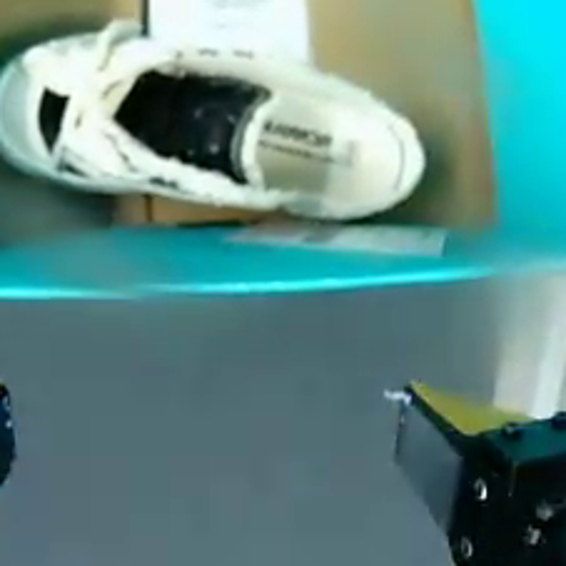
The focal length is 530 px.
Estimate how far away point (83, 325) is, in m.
0.35
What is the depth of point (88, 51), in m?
0.27
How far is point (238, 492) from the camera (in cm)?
35.2
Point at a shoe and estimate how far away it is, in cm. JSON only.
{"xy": [113, 110], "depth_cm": 26.6}
